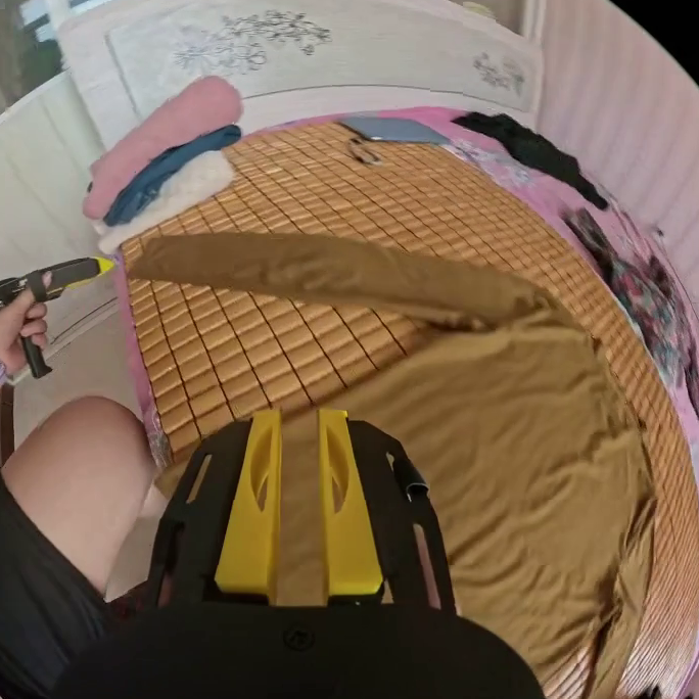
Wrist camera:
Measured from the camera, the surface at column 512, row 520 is 24.2cm away.
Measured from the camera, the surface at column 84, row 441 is 19.5cm away.
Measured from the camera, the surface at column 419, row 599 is 4.7cm away.
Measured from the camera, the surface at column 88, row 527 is 15.5cm away.
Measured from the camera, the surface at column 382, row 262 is 40.2cm away.
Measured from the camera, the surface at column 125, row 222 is 39.5cm away.
